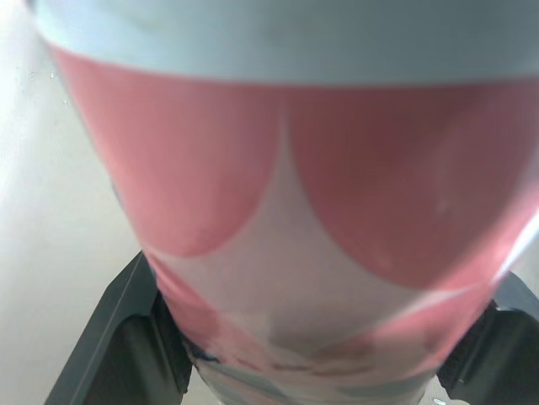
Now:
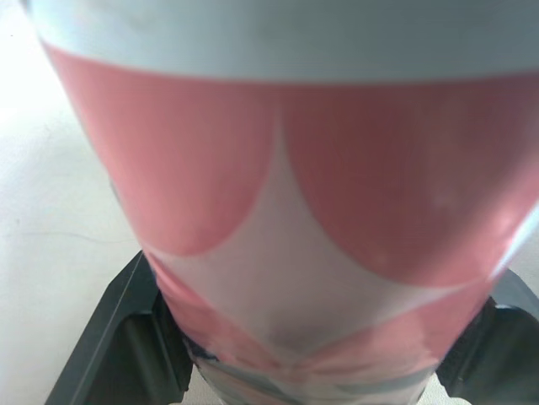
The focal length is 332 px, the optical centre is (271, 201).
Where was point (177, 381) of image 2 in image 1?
on the gripper
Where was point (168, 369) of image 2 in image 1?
on the gripper
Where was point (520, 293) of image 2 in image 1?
on the gripper
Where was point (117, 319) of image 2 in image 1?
on the gripper
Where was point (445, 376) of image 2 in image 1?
on the gripper
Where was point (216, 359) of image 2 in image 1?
on the gripper
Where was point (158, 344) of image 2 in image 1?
on the gripper
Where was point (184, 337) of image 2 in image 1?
on the gripper
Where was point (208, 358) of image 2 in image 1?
on the gripper
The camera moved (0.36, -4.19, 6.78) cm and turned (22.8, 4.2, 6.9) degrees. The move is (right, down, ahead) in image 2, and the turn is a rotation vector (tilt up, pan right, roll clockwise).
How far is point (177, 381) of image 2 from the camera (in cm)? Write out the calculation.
Match in image 1: it moves with the camera, so can't triangulate
Estimated depth ≈ 6.8 cm
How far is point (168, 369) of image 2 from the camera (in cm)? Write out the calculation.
Match in image 1: it moves with the camera, so can't triangulate
Estimated depth ≈ 6.5 cm
